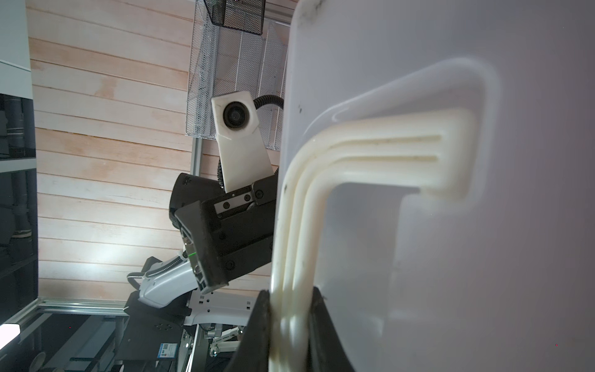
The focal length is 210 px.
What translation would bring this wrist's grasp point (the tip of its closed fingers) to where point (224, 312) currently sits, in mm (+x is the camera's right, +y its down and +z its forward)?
(-125, 211, 352)

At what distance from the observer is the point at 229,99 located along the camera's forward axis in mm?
164

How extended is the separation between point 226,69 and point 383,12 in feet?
2.301

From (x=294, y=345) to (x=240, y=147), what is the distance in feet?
0.478

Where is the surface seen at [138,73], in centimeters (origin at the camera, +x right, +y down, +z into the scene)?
(-46.2, -32.9, 66.8)

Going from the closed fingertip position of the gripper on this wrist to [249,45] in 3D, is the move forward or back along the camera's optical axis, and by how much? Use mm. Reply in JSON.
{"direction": "forward", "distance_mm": 518}

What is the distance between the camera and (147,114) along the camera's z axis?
27.22 inches

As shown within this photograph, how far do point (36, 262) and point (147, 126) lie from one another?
60.1cm

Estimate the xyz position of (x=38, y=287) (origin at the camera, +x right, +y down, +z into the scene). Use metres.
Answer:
(-0.877, 0.355, 0.744)

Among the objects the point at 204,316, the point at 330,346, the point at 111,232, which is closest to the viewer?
the point at 330,346

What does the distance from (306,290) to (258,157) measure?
138 millimetres

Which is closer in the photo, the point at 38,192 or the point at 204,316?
the point at 204,316

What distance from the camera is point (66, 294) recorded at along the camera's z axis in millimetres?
760

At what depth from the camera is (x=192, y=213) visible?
0.152m

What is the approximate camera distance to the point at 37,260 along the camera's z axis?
2.374 ft

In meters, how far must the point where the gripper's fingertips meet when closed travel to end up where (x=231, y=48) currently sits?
0.733

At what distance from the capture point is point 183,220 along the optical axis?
14.5cm

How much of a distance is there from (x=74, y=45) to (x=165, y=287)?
0.758m

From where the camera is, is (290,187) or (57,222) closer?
(290,187)

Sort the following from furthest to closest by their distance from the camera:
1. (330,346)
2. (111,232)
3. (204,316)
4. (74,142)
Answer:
(111,232)
(74,142)
(204,316)
(330,346)

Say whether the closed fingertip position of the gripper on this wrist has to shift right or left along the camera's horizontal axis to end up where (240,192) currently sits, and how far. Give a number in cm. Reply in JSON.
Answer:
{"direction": "left", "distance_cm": 3.9}

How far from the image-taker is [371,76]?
0.066m

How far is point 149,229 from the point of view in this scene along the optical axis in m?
0.757

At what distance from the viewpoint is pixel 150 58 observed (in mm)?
663

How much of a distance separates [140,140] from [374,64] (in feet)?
2.697

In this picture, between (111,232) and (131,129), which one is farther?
(111,232)

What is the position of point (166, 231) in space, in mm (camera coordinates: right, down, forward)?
(-428, 169, 768)
